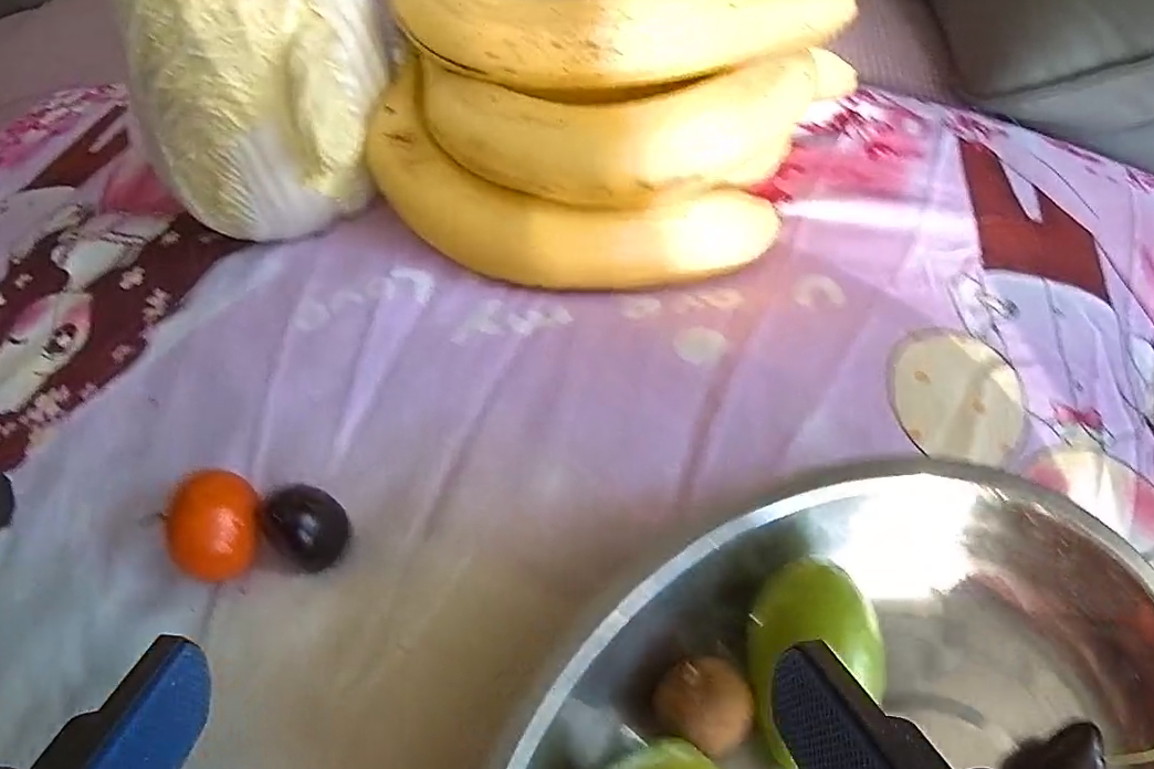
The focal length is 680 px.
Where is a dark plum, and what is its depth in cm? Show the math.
Pixel: (307, 528)
Opposite edges: (271, 491), (339, 560)
Size in the image = sqrt((339 - 271)**2 + (560 - 491)**2) = 97 px
Real size ~ 3.0 cm
Depth = focal length * real size / size in the image = 680 * 3.0 / 97 = 21.0 cm
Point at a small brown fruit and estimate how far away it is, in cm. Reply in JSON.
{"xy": [705, 703], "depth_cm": 15.5}
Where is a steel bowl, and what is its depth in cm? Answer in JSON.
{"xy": [1024, 503], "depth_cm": 15.0}
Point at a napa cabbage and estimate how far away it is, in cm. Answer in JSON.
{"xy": [244, 51], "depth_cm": 19.5}
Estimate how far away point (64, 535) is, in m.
0.233
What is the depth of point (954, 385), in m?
0.202
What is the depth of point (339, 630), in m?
0.199
